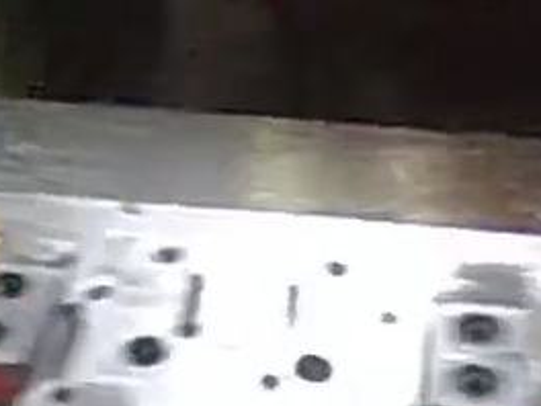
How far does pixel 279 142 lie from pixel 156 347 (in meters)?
0.912

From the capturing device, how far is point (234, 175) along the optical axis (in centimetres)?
146.4

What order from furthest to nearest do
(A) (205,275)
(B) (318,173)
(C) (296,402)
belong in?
(B) (318,173) > (A) (205,275) > (C) (296,402)

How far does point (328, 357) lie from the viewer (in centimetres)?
55.9

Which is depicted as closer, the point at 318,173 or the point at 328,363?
the point at 328,363

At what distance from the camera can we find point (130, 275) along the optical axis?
602mm

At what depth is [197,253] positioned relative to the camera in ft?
2.040

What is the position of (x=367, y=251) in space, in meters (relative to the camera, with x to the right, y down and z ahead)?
(0.041, 0.020, 0.627)

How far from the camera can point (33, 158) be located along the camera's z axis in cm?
149.5

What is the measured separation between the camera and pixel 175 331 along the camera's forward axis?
0.576 metres

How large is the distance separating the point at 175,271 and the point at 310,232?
7.4 centimetres

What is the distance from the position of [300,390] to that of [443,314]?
0.212ft

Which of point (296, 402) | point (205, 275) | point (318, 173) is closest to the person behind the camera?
point (296, 402)

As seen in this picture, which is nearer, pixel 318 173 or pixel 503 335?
pixel 503 335

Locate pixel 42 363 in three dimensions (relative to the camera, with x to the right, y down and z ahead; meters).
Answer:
(-0.087, 0.061, 0.554)

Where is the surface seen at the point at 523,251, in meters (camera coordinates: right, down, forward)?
(0.107, 0.021, 0.636)

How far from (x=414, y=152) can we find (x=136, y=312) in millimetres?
916

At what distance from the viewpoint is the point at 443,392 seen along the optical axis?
1.761 feet

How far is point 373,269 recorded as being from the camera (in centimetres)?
60.7

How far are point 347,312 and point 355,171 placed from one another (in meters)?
0.865

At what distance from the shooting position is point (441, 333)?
557 millimetres

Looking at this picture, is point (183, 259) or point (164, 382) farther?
point (183, 259)

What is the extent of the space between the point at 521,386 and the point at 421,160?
3.028 ft
